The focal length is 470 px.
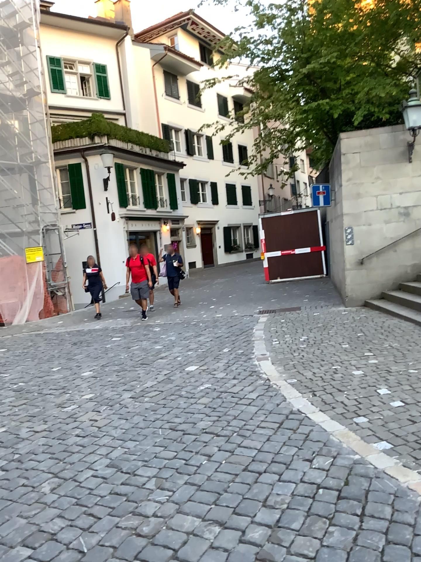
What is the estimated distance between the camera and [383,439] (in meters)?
3.20

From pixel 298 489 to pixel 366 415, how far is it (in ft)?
4.05

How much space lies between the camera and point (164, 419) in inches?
156

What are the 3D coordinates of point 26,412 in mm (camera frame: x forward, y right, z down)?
(4402, -1730, 1300)

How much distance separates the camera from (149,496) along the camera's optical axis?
2.73m

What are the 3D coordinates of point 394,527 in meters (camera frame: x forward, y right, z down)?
(2.26, 0.90, 1.22)

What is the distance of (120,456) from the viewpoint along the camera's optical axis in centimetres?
329

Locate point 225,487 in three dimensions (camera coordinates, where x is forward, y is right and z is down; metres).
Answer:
(2.75, 0.10, 1.25)

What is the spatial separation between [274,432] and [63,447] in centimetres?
159

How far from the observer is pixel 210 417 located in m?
3.94

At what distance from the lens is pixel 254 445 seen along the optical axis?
10.8ft

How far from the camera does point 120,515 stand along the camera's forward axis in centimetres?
255

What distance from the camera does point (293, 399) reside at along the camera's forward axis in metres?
4.19

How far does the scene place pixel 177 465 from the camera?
3.08 m
